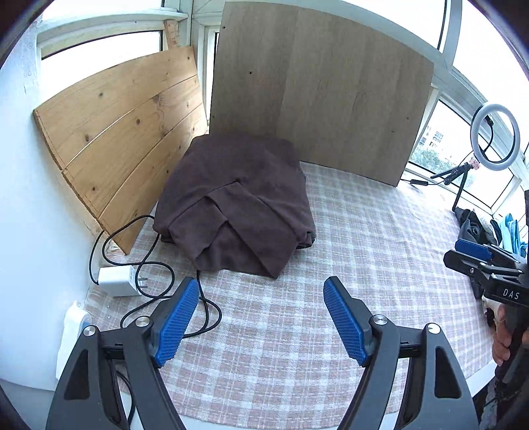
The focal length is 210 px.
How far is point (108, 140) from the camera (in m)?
0.238
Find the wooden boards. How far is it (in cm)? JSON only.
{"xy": [126, 132], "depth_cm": 27.1}
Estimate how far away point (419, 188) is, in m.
0.527
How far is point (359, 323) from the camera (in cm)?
7.1
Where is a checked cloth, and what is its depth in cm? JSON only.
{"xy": [364, 238], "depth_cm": 36.4}
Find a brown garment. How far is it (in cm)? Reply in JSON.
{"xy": [236, 205], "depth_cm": 32.1}
